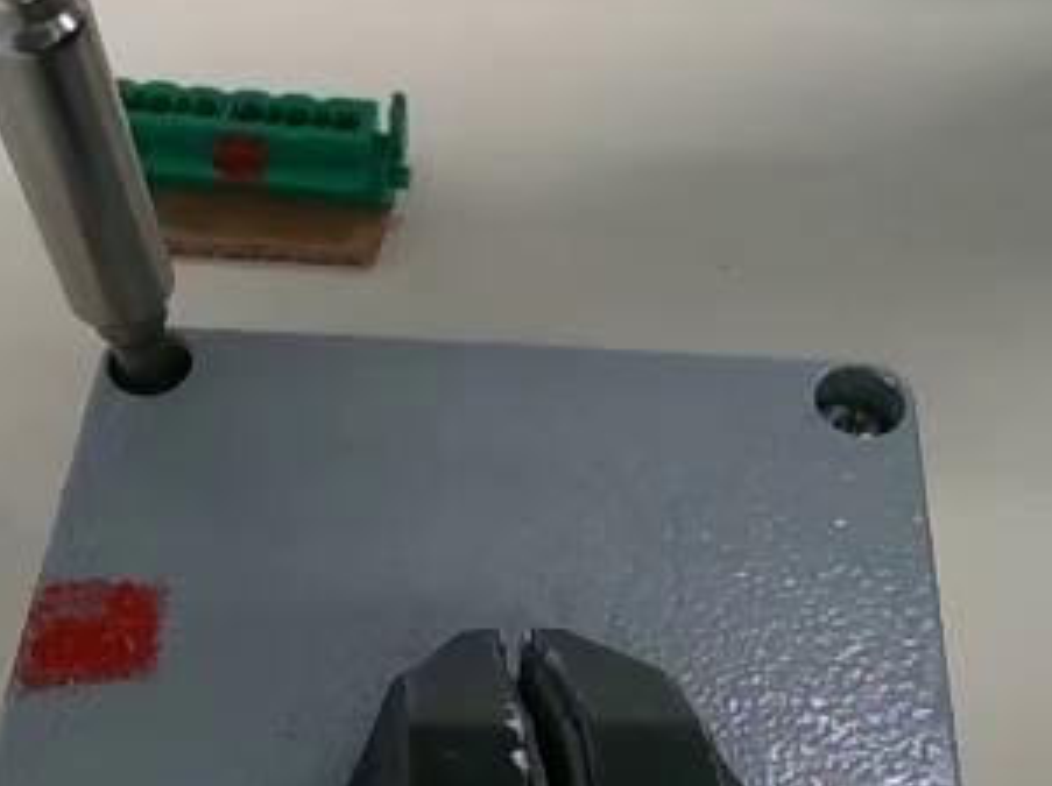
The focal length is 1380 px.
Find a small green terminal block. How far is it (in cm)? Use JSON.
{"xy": [207, 137], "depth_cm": 19.1}
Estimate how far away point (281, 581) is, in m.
0.109
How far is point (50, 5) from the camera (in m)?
0.092
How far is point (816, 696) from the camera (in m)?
0.099
